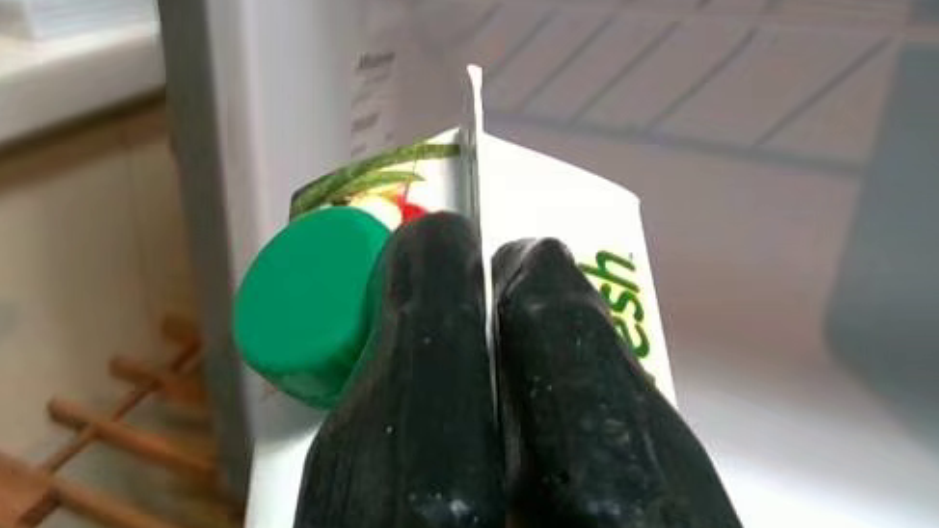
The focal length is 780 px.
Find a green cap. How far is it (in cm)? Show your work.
Location: (299, 309)
Endpoints: (271, 380), (352, 209)
Apparent span = sqrt((352 - 271)**2 + (380 - 209)**2) = 189 px
Actual span ~ 2.7 cm
Distance = focal length * actual span / apparent span = 780 * 2.7 / 189 = 11.1 cm
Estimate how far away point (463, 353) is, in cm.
6.9
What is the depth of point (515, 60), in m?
0.410
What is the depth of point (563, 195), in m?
0.135
